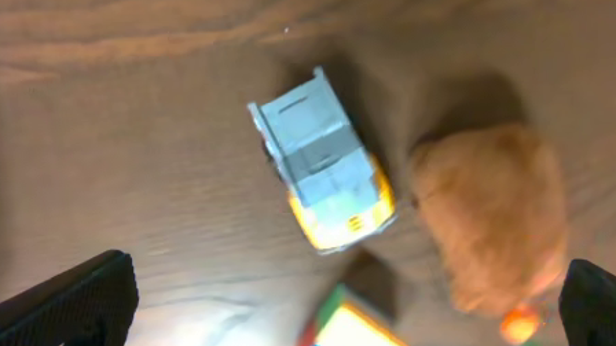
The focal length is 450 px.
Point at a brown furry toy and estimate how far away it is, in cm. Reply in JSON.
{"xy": [494, 213], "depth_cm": 23.8}
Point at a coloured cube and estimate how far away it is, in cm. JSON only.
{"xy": [352, 343], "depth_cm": 25.1}
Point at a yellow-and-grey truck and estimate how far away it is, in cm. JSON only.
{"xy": [322, 165], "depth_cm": 23.8}
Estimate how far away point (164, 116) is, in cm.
31.0
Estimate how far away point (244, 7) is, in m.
0.318
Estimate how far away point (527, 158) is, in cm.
24.1
